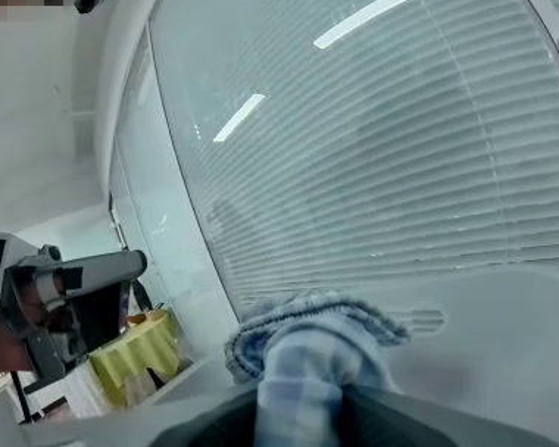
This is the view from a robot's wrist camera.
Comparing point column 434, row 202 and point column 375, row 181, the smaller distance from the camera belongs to point column 434, row 202.
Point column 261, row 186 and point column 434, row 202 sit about 43.6cm from each other.
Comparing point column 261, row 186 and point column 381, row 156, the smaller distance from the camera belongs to point column 381, row 156.
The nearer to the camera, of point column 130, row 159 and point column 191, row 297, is point column 191, row 297.
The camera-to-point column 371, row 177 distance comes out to 41.1cm.
